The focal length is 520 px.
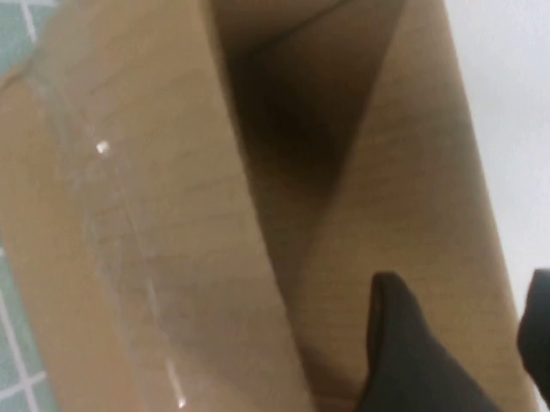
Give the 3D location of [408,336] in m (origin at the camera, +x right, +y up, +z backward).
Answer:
(0.024, -0.021, -0.087)

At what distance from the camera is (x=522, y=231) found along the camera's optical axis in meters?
0.262

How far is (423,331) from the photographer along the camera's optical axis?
9.0 centimetres

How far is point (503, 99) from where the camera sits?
262 millimetres

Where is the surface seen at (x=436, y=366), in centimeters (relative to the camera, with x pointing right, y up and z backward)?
(2.5, -2.3, -7.7)

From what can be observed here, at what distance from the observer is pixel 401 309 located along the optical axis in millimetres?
98

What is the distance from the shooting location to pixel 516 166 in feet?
0.859

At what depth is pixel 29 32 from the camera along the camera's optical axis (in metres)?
0.334

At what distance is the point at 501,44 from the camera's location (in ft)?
0.854

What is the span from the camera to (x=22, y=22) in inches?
13.04

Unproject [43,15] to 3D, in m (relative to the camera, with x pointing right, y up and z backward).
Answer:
(-0.149, 0.131, -0.346)

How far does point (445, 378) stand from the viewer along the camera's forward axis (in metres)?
0.074
